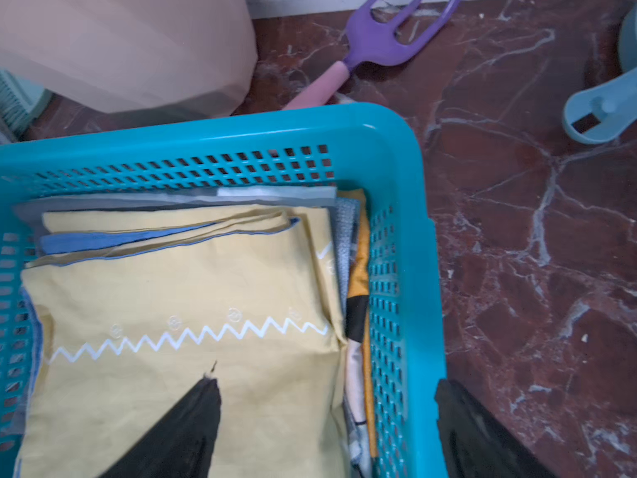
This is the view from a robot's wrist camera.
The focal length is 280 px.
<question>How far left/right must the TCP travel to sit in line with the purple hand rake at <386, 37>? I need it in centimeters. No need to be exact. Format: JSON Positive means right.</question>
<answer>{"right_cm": 5}</answer>
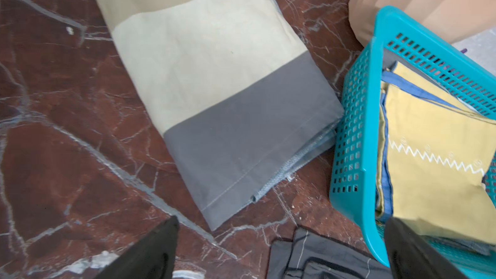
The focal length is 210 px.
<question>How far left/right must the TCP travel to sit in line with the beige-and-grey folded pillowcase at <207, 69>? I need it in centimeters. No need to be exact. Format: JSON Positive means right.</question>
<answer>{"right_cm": -8}</answer>
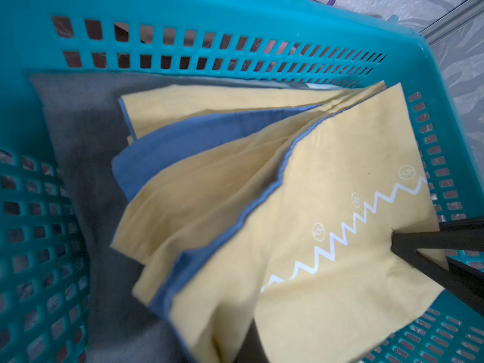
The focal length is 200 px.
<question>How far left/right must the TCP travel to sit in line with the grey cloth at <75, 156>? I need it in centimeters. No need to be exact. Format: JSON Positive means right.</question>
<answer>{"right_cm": -7}</answer>
